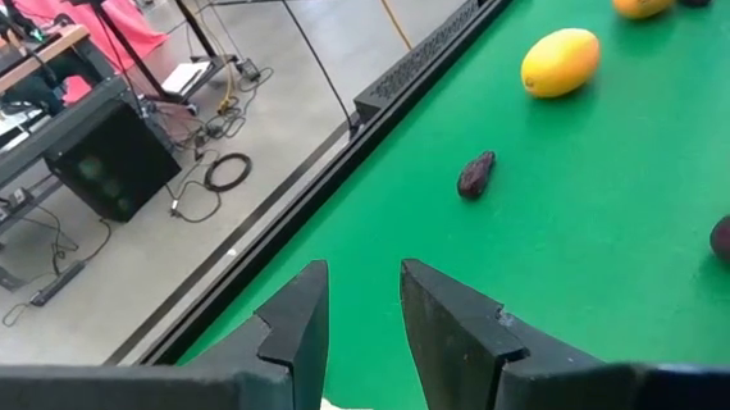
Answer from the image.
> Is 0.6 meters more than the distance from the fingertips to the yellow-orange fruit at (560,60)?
yes
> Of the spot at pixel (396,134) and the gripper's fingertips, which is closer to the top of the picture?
the spot at pixel (396,134)
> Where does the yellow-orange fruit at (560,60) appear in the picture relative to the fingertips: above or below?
above
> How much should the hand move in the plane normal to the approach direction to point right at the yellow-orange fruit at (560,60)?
right by 0.209 meters; up by 0.057 meters
